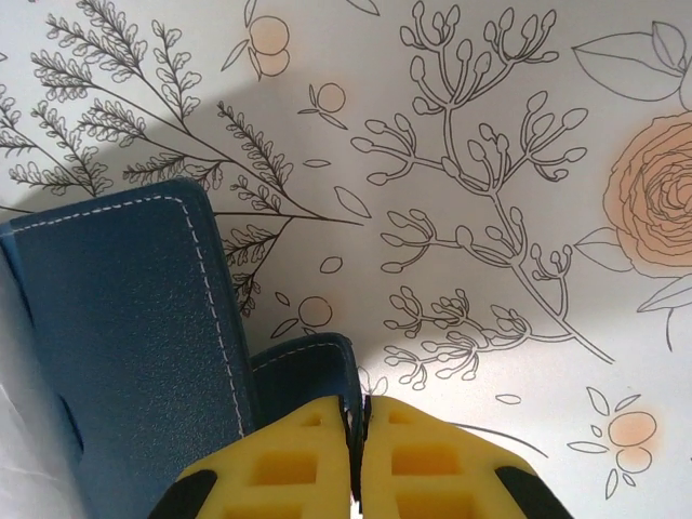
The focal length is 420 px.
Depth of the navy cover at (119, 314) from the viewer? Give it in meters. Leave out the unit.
0.098
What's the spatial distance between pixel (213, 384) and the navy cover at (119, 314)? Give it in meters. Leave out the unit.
0.028
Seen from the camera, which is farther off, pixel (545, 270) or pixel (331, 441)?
pixel (545, 270)
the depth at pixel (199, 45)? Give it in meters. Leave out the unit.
0.101
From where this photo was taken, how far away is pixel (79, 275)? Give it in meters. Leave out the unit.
0.099
